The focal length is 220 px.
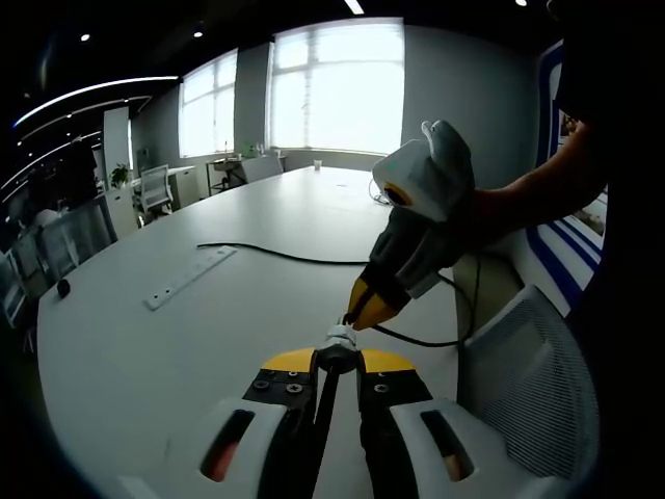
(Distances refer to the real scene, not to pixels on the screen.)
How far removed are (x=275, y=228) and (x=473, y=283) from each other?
1.866 metres

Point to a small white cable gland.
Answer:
[337,343]

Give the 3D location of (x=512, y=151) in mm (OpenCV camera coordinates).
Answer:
(1744, -995, 1474)

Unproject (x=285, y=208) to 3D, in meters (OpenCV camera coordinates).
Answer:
(-0.211, -0.181, 0.885)

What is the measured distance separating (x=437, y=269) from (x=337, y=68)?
8.926 ft

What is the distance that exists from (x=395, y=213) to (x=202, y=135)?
4198 mm

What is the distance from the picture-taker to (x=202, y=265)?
0.489 meters

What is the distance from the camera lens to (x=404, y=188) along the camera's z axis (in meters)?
0.154

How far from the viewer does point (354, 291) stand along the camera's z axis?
22.6 cm

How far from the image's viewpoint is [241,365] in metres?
0.274

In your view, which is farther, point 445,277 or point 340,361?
point 445,277

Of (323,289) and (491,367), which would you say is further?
(323,289)

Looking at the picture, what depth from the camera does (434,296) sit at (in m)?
0.432

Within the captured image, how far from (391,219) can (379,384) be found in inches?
7.11

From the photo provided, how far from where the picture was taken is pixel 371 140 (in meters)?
2.178

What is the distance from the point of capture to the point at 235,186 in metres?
2.880

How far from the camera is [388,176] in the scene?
16.3cm

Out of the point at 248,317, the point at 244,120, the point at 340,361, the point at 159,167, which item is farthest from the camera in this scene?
the point at 244,120
